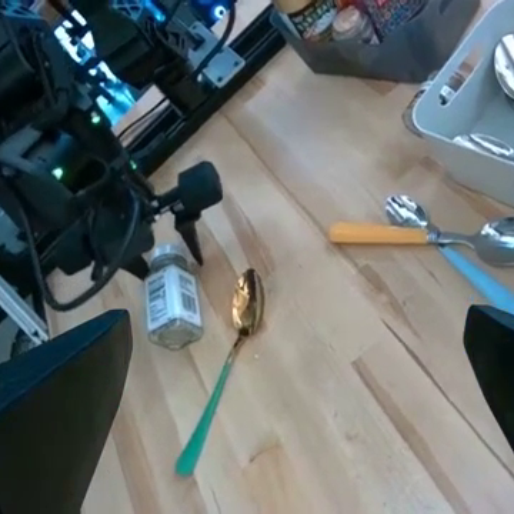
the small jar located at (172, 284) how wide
54 mm
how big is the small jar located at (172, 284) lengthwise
115 mm
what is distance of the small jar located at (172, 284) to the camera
489 mm
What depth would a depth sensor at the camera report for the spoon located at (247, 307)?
446 mm
